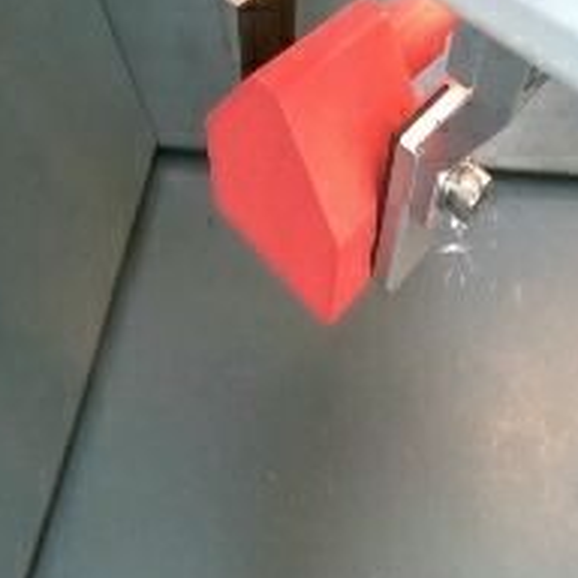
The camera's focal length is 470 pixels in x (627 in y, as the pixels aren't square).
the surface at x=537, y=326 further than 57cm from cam No.
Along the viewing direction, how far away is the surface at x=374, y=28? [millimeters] 136
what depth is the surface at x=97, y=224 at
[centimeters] 24.0
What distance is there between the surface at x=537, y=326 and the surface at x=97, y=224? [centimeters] 22.5
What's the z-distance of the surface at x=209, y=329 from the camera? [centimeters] 23.4
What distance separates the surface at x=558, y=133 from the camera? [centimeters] 26.7
